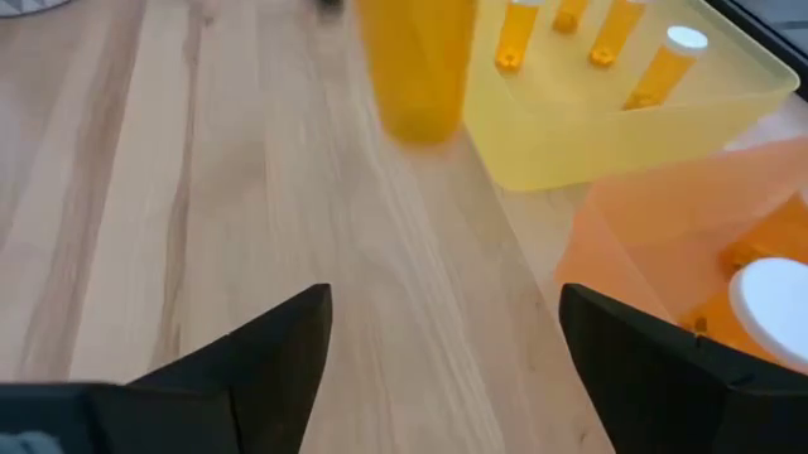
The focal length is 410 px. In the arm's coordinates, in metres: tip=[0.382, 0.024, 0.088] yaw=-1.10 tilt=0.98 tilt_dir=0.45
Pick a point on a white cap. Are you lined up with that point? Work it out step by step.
White cap: pixel (770, 284)
Spot straight below the gripper: (420, 395)
Error right in the picture: about 0.134 m
Error up in the picture: about 0.028 m
Picture right, in the arm's axes = (cos(yaw), sin(yaw)) = (cos(-1.10), sin(-1.10)) = (0.454, -0.891)
Picture up, in the arm's axes = (-sin(yaw), cos(yaw)) = (0.891, 0.454)
Move = error right * picture right + error up * picture up = 0.134 * (0.454, -0.891) + 0.028 * (0.891, 0.454) = (0.086, -0.107) m
Goal = tip + move = (0.382, 0.024) + (0.086, -0.107) = (0.468, -0.083) m
Distance to move = sqrt(0.086^2 + (-0.107)^2) = 0.137 m
Lined up (within 0.02 m)? 0.137 >= 0.02, so no
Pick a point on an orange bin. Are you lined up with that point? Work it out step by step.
Orange bin: pixel (663, 216)
Spot straight below the gripper: (420, 395)
Error right in the picture: about 0.137 m
Error up in the picture: about 0.093 m
Picture right, in the arm's axes = (cos(yaw), sin(yaw)) = (cos(-1.10), sin(-1.10)) = (0.454, -0.891)
Picture up, in the arm's axes = (-sin(yaw), cos(yaw)) = (0.891, 0.454)
Move = error right * picture right + error up * picture up = 0.137 * (0.454, -0.891) + 0.093 * (0.891, 0.454) = (0.145, -0.080) m
Goal = tip + move = (0.382, 0.024) + (0.145, -0.080) = (0.527, -0.056) m
Distance to move = sqrt(0.145^2 + (-0.080)^2) = 0.166 m
Lined up (within 0.02 m)? 0.166 >= 0.02, so no
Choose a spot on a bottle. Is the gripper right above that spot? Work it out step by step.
Bottle: pixel (686, 44)
Spot straight below the gripper: (420, 395)
Error right in the picture: about 0.173 m
Error up in the picture: about 0.206 m
Picture right, in the arm's axes = (cos(yaw), sin(yaw)) = (cos(-1.10), sin(-1.10)) = (0.454, -0.891)
Picture up, in the arm's axes = (-sin(yaw), cos(yaw)) = (0.891, 0.454)
Move = error right * picture right + error up * picture up = 0.173 * (0.454, -0.891) + 0.206 * (0.891, 0.454) = (0.262, -0.061) m
Goal = tip + move = (0.382, 0.024) + (0.262, -0.061) = (0.644, -0.037) m
Distance to move = sqrt(0.262^2 + (-0.061)^2) = 0.269 m
Lined up (within 0.02 m)? 0.269 >= 0.02, so no
